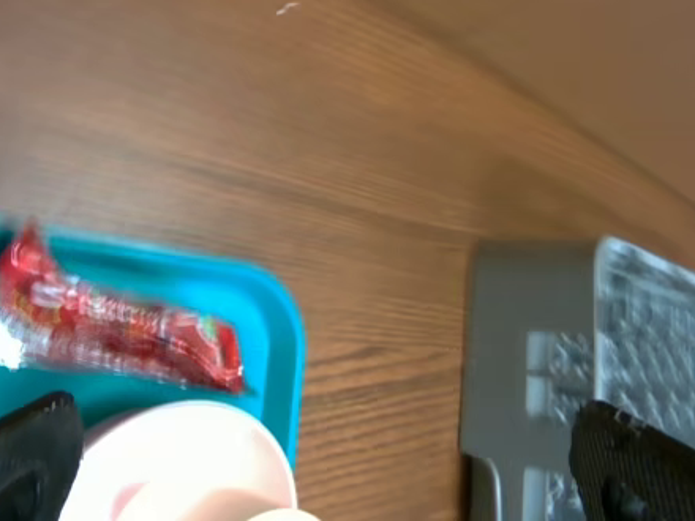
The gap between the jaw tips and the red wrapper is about 15.8 cm.
